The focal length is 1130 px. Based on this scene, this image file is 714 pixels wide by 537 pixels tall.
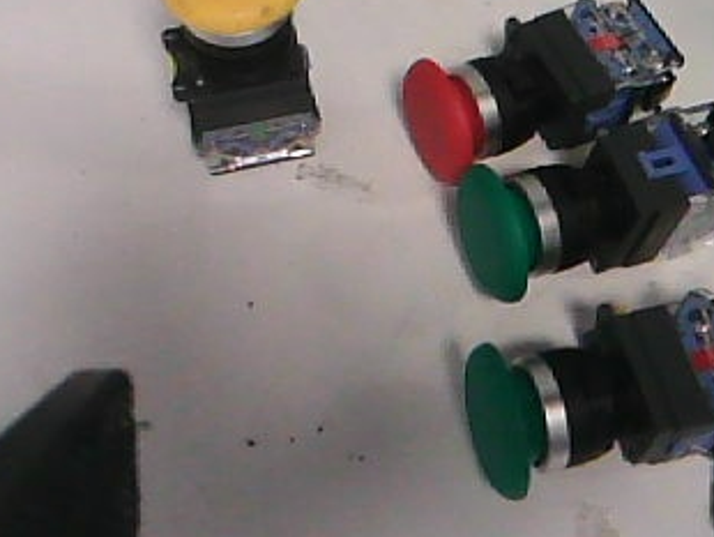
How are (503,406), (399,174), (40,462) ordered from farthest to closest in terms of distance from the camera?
(399,174) → (503,406) → (40,462)

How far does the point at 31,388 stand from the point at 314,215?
0.279ft

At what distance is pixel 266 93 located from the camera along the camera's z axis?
0.30 metres

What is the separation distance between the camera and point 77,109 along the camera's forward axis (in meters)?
0.34

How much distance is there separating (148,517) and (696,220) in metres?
0.16

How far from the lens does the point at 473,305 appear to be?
0.31 m

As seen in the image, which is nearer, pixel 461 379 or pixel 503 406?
pixel 503 406

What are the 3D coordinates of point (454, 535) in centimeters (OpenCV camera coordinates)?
(2.4, 6.5, 28.5)

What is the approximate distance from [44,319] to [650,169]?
162 mm

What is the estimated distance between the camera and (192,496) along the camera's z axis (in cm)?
28.8

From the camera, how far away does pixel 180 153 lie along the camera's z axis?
329 millimetres

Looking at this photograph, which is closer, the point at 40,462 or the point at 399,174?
the point at 40,462

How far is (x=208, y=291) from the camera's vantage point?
0.31 metres

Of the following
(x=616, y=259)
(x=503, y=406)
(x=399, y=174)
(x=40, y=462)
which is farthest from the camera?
(x=399, y=174)

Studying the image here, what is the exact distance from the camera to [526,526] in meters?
0.29

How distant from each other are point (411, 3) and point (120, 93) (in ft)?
0.31

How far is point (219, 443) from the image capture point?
0.29 m

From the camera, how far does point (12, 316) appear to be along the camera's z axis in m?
0.31

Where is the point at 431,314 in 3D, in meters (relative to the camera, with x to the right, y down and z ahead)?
(0.020, 0.012, 0.308)

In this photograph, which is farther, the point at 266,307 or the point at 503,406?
the point at 266,307

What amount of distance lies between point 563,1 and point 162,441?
0.18m

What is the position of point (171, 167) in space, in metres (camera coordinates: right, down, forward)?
(-0.053, -0.029, 0.327)

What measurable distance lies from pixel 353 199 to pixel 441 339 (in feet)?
0.16
